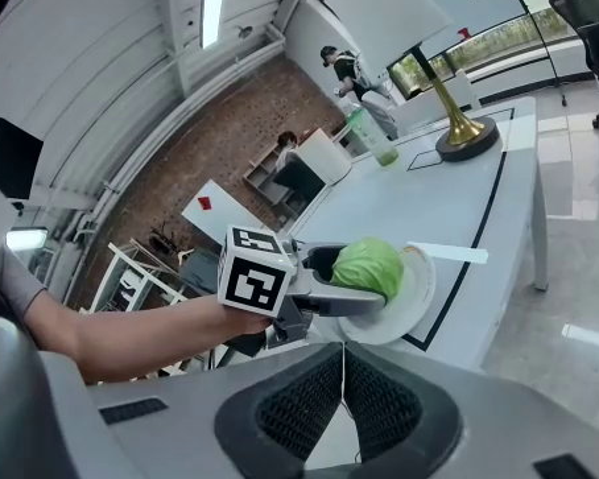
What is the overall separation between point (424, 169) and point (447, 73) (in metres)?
2.96

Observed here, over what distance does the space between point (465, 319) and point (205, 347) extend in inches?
11.43

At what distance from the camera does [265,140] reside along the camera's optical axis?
10.006ft

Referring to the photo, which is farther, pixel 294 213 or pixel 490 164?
pixel 294 213

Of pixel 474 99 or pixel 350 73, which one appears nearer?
pixel 474 99

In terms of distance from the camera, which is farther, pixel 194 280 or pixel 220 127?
pixel 220 127

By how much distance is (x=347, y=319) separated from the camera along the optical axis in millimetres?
256

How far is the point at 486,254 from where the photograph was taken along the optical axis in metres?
0.15

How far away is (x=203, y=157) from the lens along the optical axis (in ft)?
9.16

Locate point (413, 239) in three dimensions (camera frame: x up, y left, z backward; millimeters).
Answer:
(1, -170, -267)

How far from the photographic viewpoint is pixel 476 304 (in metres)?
0.14

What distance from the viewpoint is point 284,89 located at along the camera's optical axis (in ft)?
9.96

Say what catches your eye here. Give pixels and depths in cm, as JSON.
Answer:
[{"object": "dish", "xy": [417, 294], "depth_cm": 19.3}, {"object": "cabbage", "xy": [371, 268], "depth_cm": 21.4}]

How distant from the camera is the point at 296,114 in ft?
10.34

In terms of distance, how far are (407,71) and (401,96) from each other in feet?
1.34

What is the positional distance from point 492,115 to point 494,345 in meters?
0.46

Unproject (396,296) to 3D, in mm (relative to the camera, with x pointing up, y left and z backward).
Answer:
(-69, -115, -216)

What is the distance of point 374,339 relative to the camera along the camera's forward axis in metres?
0.20
